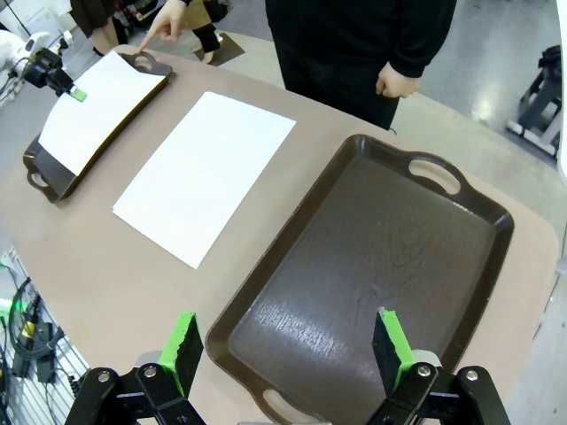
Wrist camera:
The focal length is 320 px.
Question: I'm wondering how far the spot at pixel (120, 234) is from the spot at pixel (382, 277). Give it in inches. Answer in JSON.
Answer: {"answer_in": 16.6}

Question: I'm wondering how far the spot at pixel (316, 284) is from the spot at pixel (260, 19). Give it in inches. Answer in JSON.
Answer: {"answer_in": 93.7}

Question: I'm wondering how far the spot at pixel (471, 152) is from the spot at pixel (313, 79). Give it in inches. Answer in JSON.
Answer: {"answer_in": 46.0}

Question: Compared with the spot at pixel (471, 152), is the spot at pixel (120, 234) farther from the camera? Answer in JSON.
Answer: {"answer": false}

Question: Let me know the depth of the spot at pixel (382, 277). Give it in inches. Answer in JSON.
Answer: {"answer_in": 15.8}

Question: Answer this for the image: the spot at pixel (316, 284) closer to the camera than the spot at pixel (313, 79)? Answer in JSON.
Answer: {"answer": true}

